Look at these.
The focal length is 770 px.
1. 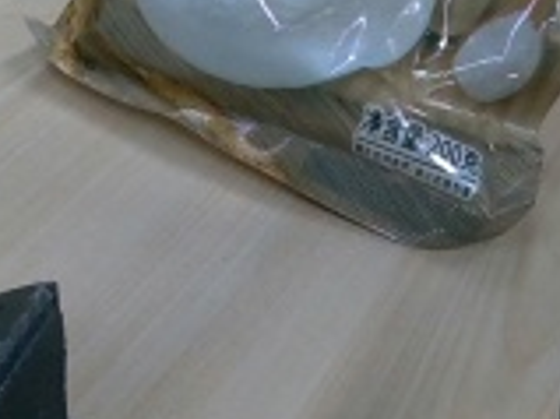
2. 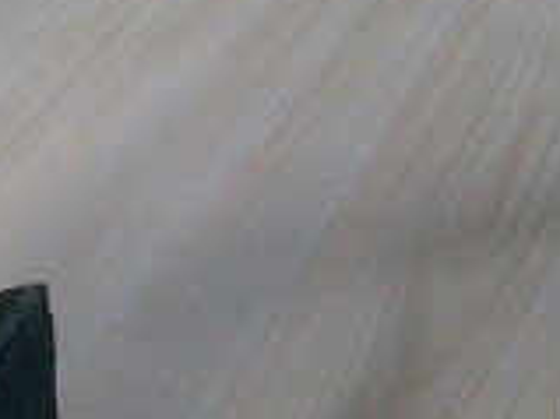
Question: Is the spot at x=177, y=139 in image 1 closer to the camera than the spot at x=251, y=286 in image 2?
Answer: no

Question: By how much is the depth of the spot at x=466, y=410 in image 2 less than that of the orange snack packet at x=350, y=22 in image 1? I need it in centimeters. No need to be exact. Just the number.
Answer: 3

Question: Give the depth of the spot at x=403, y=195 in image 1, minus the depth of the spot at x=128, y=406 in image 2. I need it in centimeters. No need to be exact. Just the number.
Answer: 3

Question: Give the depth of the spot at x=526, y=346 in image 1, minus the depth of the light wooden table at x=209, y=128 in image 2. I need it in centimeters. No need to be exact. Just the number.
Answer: -4

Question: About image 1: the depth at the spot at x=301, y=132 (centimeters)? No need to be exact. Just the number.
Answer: 21

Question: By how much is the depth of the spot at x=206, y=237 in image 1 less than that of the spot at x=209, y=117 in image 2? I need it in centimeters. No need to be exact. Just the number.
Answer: 3

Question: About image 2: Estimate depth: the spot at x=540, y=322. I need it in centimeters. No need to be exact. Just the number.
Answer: 19

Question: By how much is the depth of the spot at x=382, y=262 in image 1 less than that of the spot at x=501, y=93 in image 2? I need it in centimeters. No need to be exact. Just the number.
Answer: 5

